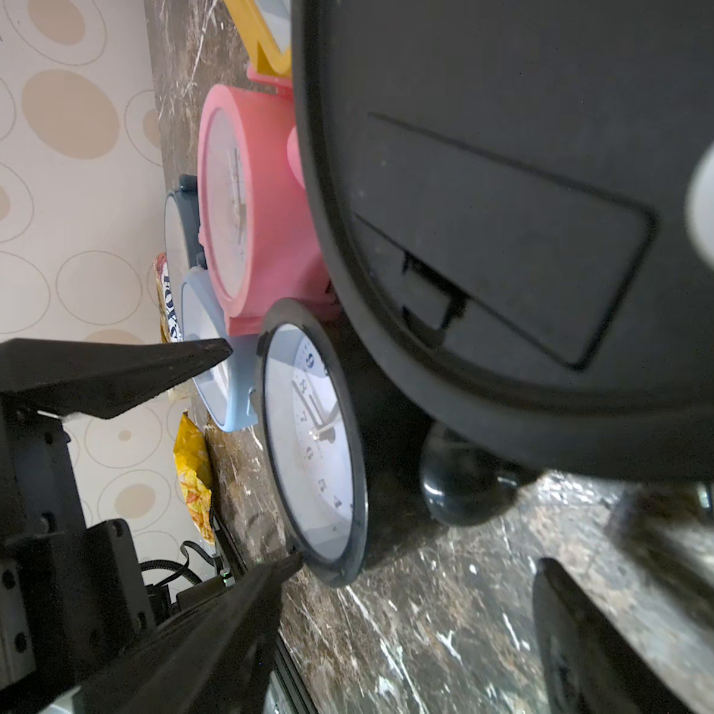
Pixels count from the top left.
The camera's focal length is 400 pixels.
1. What forward distance along the gripper's pointing direction separates the fingertips from the light blue clock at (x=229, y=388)?
1: 7.7 cm
2: 14.8 cm
3: 28.5 cm
2: 14.8 cm
2. Tell me whether the light blue clock is left or right of the end effector.
1: right
2: left
2: left
